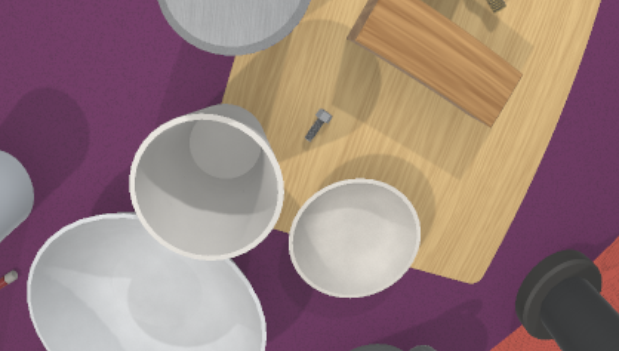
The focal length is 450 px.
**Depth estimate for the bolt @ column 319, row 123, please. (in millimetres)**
309 millimetres.

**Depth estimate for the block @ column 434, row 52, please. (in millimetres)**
264 millimetres.

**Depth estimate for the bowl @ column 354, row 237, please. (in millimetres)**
342 millimetres.

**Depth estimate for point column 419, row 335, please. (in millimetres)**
385 millimetres.

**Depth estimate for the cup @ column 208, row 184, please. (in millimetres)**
307 millimetres.

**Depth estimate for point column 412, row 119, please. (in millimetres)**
318 millimetres.

